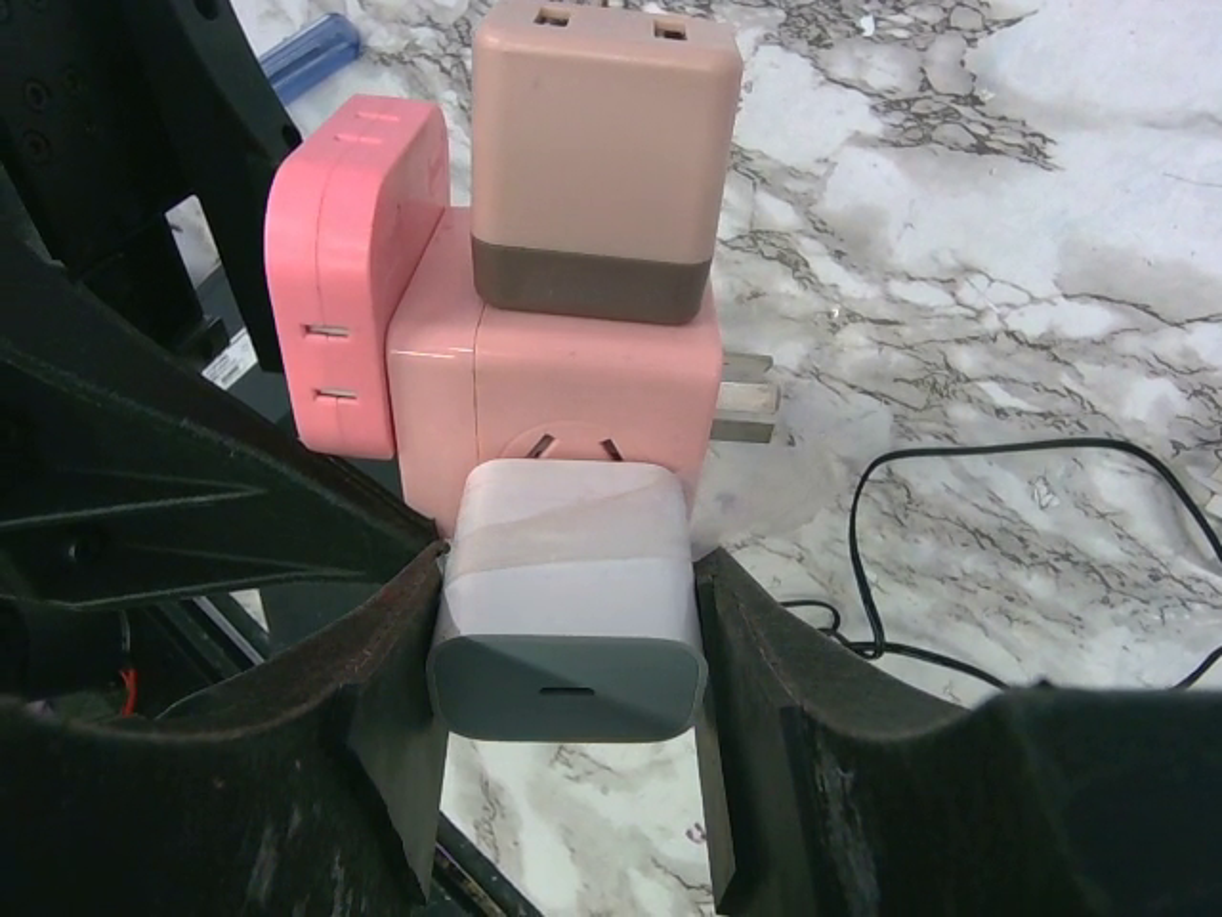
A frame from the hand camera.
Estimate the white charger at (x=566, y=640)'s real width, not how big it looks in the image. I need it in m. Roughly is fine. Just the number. 0.04
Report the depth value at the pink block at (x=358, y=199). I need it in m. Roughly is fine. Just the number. 0.11
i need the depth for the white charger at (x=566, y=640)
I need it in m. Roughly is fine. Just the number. 0.11
